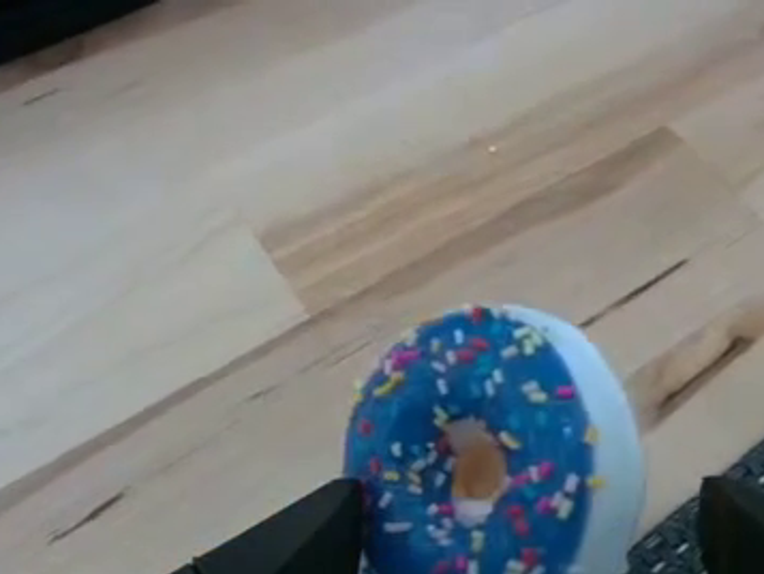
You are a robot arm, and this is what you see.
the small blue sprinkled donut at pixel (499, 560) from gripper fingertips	1.5 centimeters.
